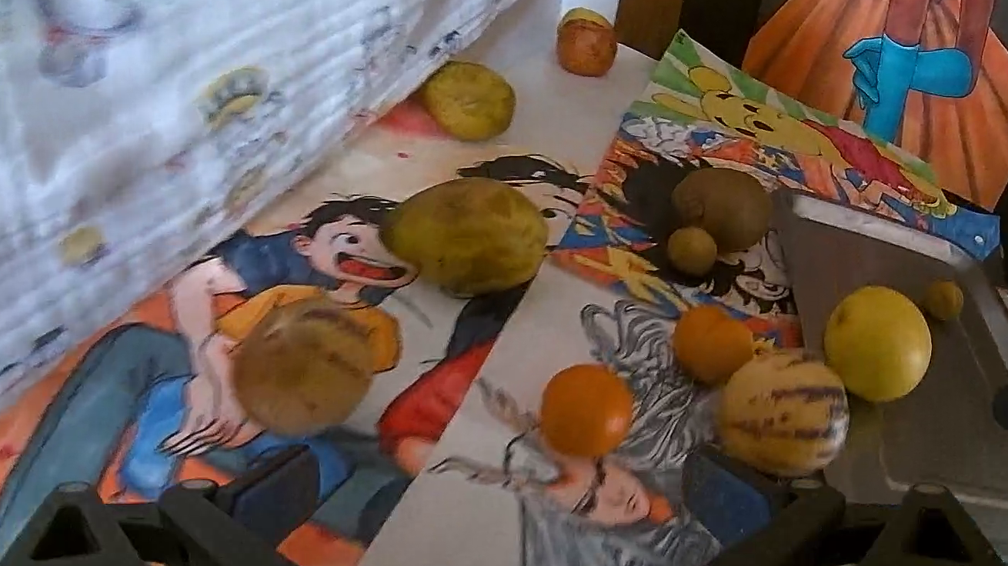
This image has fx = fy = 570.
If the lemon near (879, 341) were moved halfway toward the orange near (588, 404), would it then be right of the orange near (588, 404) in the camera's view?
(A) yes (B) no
A
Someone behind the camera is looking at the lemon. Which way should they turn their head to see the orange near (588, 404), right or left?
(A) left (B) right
A
